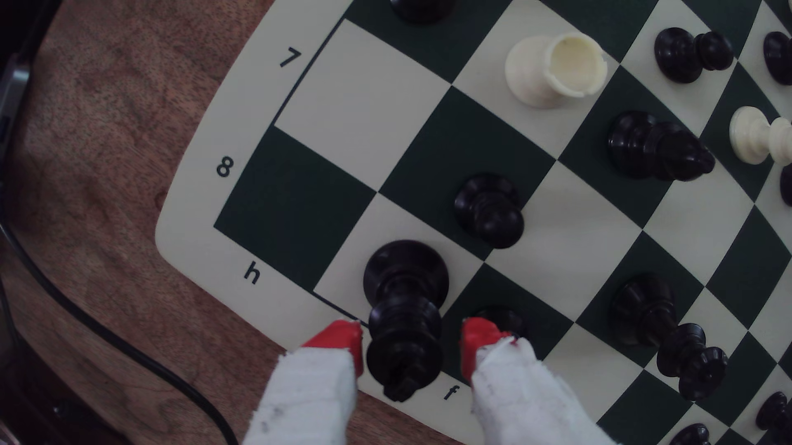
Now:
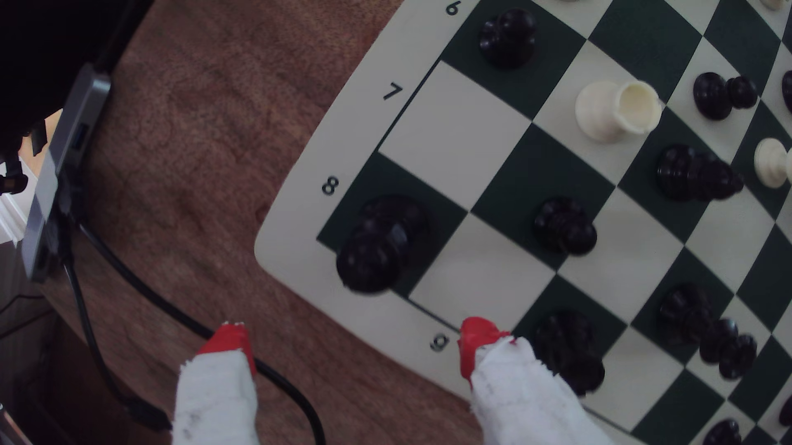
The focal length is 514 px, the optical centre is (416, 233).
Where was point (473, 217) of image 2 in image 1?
[383, 198]
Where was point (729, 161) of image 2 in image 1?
[698, 132]
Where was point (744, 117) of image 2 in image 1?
[717, 80]
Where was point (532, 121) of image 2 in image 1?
[452, 84]
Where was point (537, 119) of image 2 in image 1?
[458, 81]
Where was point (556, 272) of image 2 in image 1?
[483, 262]
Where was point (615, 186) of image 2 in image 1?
[556, 159]
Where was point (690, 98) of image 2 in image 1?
[650, 56]
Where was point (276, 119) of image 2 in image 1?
[172, 96]
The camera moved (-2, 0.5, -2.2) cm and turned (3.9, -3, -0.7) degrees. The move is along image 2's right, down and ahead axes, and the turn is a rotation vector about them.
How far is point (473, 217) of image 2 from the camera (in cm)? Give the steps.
In image 1: (383, 198)
Lens distortion: small
With the camera's turn undone = (383, 198) rotated by (-3.9, 3, 0.7) degrees = (410, 233)
Disparity in x = 410 - 473 = -63 px
Pixels from centre = 410 - 416 = -6 px
Depth = (focal length · move right - pixels from centre · move ahead) / disparity = (514 · (-2) - (-6) · (-2.2)) / (-63) = (-1028 - 13.2) / (-63) = -1041.2 / (-63) = 16.5 cm
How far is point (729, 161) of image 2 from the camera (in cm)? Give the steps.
In image 1: (698, 132)
Lens distortion: too large to triangulate
Depth ≈ 15.4 cm
